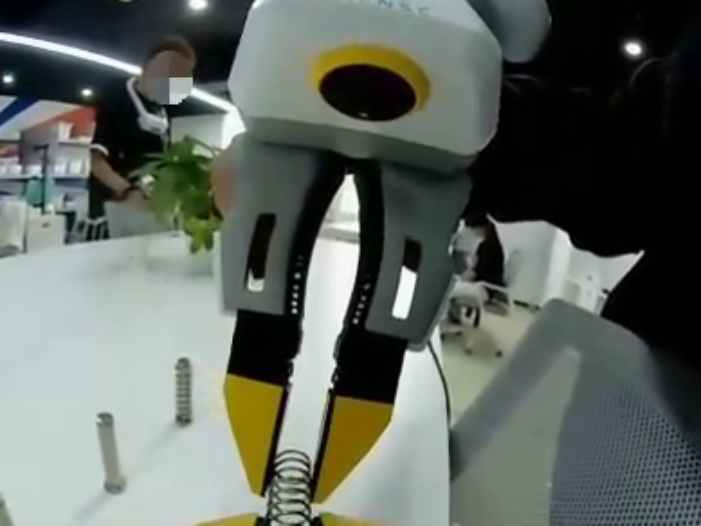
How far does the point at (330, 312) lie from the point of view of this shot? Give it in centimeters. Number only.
68.0
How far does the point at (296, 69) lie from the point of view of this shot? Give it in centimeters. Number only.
8.5
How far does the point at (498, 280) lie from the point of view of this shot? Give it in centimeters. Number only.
379.4
